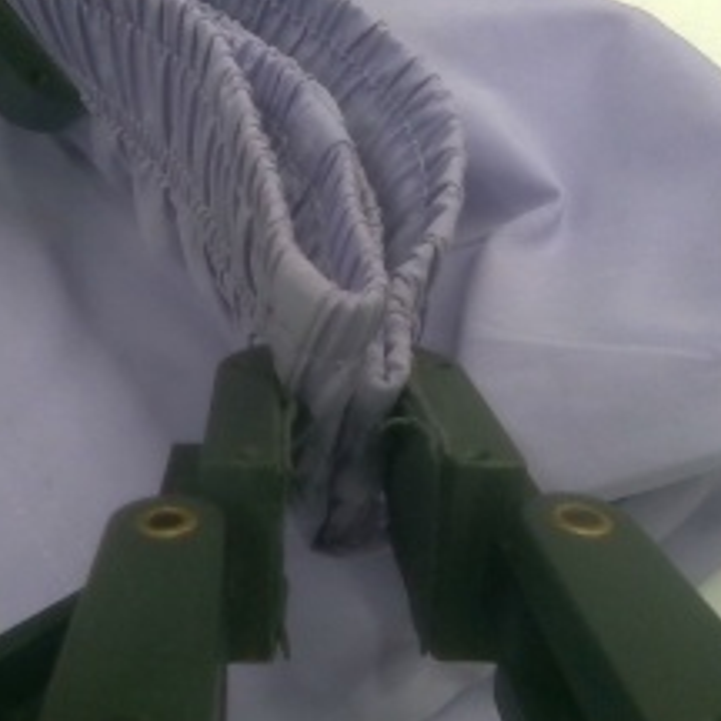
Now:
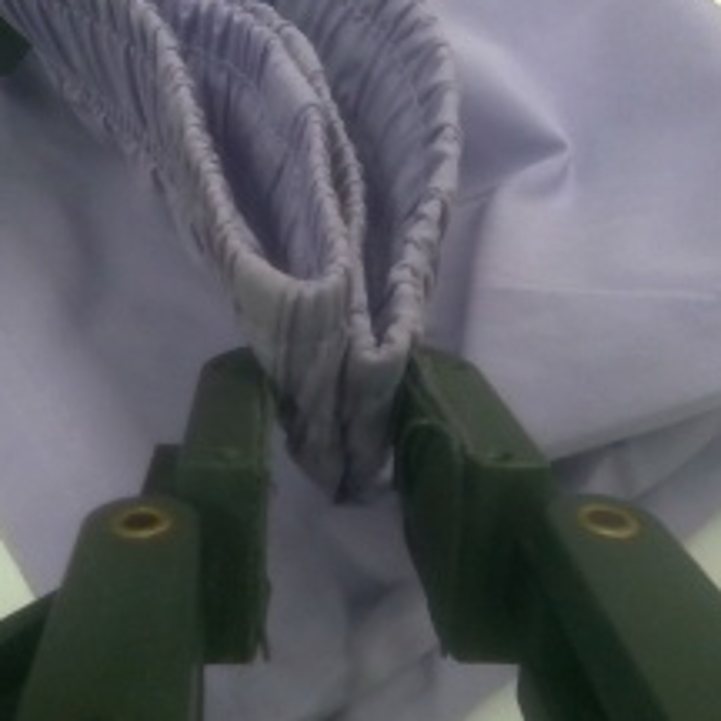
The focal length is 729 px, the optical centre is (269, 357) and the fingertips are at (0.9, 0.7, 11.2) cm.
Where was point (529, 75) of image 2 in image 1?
[523, 121]
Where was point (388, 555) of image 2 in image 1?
[376, 619]
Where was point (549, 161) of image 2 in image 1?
[542, 210]
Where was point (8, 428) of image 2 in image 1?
out of view
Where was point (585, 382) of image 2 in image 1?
[577, 444]
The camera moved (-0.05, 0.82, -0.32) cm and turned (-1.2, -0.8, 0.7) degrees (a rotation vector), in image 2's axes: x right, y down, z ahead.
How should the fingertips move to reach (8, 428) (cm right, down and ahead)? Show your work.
Same point in image 1: out of view, so can't triangulate
Depth by eye: about 15.0 cm
Right of the camera = (x - centre x) * depth / focal length = (8 - 269) * 15.0 / 729 = -5.4 cm
Down from the camera = (y - centre y) * depth / focal length = (428 - 357) * 15.0 / 729 = 1.5 cm
From the fingertips = (right, down, depth) - fingertips = (-5.4, 1.5, 15.0) - (0.9, 0.7, 11.2) = (-6.3, 0.8, 3.8) cm
Between the fingers? no
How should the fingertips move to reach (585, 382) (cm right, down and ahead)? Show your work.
Same point in image 1: (577, 444)
Lens distortion: small
With the camera's turn undone = (577, 444) rotated by (1.2, 0.8, -0.7) degrees = (589, 425)
Disparity in y = 425 - 382 = 43 px
Pixels from centre = 425 - 357 = 68 px
Depth = (focal length * move down - pixels from centre * move ahead) / disparity = (729 * 0.82 - 68 * (-0.32)) / 43 = (597.78 - (-21.76)) / 43 = 619.54 / 43 = 14.4 cm
Right of the camera = (x - centre x) * depth / focal length = (585 - 269) * 14.4 / 729 = 6.2 cm
Down from the camera = (y - centre y) * depth / focal length = (382 - 357) * 14.4 / 729 = 0.5 cm
From the fingertips = (right, down, depth) - fingertips = (6.2, 0.5, 14.4) - (0.9, 0.7, 11.2) = (5.3, -0.2, 3.2) cm
Between the fingers? no
